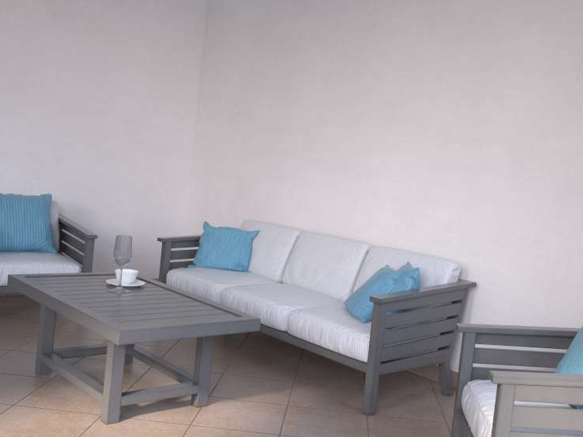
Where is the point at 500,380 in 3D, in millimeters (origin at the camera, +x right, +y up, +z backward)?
(668, -519, -2198)

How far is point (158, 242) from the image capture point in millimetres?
6178

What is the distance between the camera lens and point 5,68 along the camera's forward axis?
5198 mm

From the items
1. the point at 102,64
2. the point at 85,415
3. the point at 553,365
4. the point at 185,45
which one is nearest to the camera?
the point at 553,365

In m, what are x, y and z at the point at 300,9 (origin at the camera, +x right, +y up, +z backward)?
(0.07, 1.58, -5.23)

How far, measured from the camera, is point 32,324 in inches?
183

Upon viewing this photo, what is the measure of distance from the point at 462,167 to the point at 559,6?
1029mm

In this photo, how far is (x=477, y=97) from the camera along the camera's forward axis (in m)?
3.99

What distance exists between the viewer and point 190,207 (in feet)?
20.6

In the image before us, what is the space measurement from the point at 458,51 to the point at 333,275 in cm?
158

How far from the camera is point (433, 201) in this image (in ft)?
13.8

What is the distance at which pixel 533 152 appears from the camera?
3708 mm

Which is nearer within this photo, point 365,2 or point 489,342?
point 489,342

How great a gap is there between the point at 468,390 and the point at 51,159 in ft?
12.8

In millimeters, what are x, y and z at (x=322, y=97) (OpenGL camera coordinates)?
(222, 871, -5014)

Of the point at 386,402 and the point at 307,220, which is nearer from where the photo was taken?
the point at 386,402

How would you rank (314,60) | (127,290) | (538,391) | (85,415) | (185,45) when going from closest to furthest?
(538,391) → (85,415) → (127,290) → (314,60) → (185,45)

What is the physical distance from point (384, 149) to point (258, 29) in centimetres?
175

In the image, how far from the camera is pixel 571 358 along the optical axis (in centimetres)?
259

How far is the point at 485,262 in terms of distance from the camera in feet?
12.9

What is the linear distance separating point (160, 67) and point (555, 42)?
11.4 feet

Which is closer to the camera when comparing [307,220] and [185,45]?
[307,220]

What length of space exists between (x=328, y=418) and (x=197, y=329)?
83 cm
